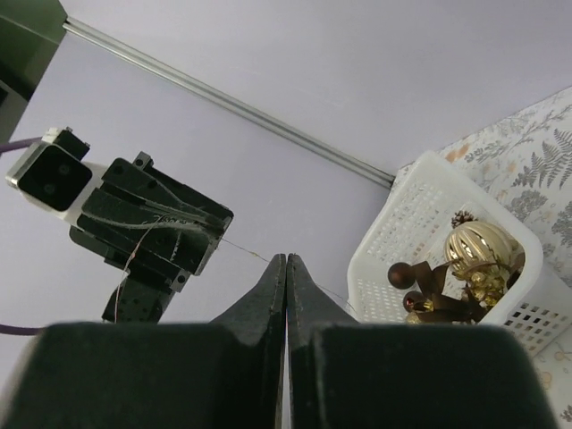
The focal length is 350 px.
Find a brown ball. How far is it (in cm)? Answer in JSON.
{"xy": [402, 279], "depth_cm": 59.3}
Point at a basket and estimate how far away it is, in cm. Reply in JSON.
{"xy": [409, 230], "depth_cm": 61.4}
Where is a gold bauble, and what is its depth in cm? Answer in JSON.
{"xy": [477, 241], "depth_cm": 40.3}
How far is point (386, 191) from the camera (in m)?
1.015
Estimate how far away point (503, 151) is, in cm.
54.9
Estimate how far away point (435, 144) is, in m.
0.748
